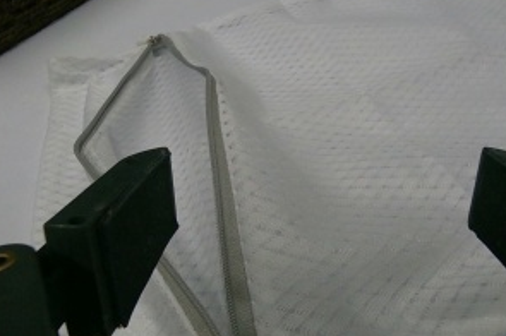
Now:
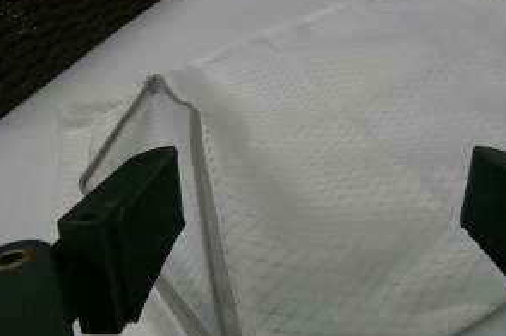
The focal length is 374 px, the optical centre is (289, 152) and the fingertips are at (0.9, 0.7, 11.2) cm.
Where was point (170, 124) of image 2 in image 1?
[175, 90]
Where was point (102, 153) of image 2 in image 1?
[100, 116]
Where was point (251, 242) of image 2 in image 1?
[271, 230]
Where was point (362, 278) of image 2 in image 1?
[388, 278]
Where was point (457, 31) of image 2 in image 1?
[489, 20]
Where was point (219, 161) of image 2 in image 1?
[236, 136]
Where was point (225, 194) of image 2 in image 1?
[243, 174]
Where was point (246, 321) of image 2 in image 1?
[262, 318]
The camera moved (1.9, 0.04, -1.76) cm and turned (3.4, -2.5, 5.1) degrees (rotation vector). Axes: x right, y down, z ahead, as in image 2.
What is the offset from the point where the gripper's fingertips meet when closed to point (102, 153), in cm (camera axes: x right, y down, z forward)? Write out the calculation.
Same point in image 1: (100, 116)
Lens distortion: small
With the camera's turn undone = (100, 116) rotated by (-3.4, 2.5, -5.1) degrees = (119, 155)
Disparity in x = 119 - 102 = 17 px
Pixels from centre = 119 - 289 = -170 px
Depth = (focal length · move right - pixels from centre · move ahead) / disparity = (374 · 1.9 - (-170) · (-1.76)) / 17 = (710.6 - 299.2) / 17 = 411.4 / 17 = 24.2 cm
Right of the camera = (x - centre x) · depth / focal length = (102 - 289) · 24.2 / 374 = -12.1 cm
Down from the camera = (y - centre y) · depth / focal length = (153 - 152) · 24.2 / 374 = 0.1 cm
From the fingertips = (right, down, depth) - fingertips = (-12.1, 0.1, 24.2) - (0.9, 0.7, 11.2) = (-13.0, -0.6, 13.0) cm
Is that point where the fingertips would close? no
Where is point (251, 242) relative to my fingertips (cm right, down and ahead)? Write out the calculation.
Same point in image 1: (271, 230)
Lens distortion: small
With the camera's turn undone = (271, 230) rotated by (-3.4, 2.5, -5.1) degrees = (295, 254)
Disparity in x = 295 - 251 = 44 px
Pixels from centre = 295 - 289 = 6 px
Depth = (focal length · move right - pixels from centre · move ahead) / disparity = (374 · 1.9 - 6 · (-1.76)) / 44 = (710.6 - (-10.56)) / 44 = 721.16 / 44 = 16.4 cm
Right of the camera = (x - centre x) · depth / focal length = (251 - 289) · 16.4 / 374 = -1.7 cm
Down from the camera = (y - centre y) · depth / focal length = (242 - 152) · 16.4 / 374 = 3.9 cm
From the fingertips = (right, down, depth) - fingertips = (-1.7, 3.9, 16.4) - (0.9, 0.7, 11.2) = (-2.6, 3.2, 5.2) cm
Is that point where the fingertips would close? no
